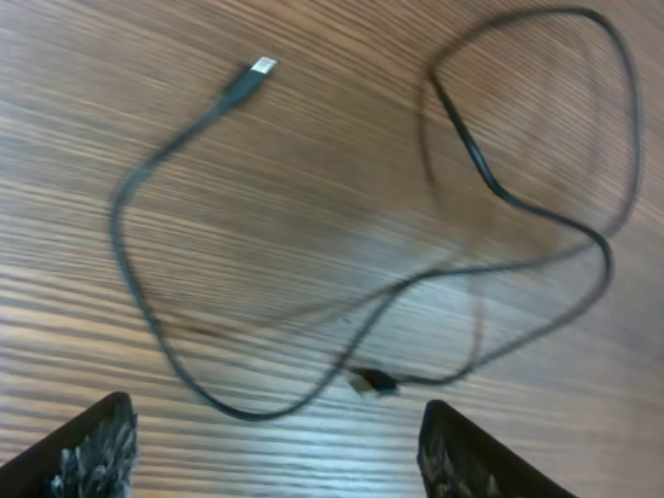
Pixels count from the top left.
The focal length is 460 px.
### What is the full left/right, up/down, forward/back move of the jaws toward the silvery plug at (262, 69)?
The move is 0.9 cm left, 5.8 cm up and 13.4 cm forward.

